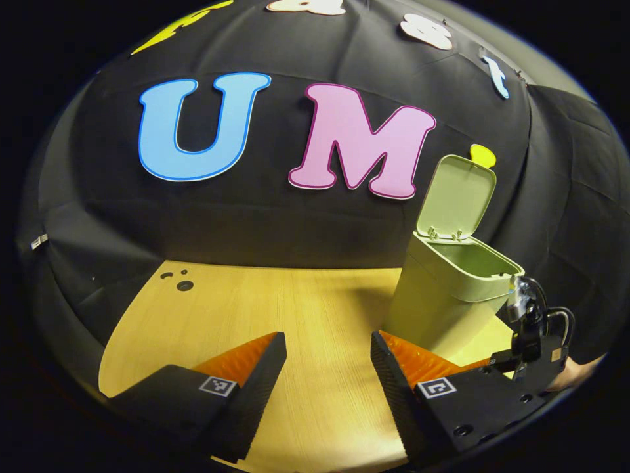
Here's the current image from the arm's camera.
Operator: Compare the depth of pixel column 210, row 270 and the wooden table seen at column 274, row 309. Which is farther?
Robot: From the camera's viewpoint, the farther of pixel column 210, row 270 and the wooden table seen at column 274, row 309 is pixel column 210, row 270.
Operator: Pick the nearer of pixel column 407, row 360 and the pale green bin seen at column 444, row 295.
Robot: Between pixel column 407, row 360 and the pale green bin seen at column 444, row 295, the lens is nearest to pixel column 407, row 360.
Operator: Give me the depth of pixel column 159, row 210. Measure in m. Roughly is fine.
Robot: From the lens, pixel column 159, row 210 is about 0.43 meters away.
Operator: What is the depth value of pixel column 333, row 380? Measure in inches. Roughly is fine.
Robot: Pixel column 333, row 380 is at a depth of 12 inches.
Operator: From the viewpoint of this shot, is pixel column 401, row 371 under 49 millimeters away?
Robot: No.
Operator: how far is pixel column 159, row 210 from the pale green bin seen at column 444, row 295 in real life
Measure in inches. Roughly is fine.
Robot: The Euclidean distance from the pale green bin seen at column 444, row 295 to pixel column 159, row 210 measures 25 inches.
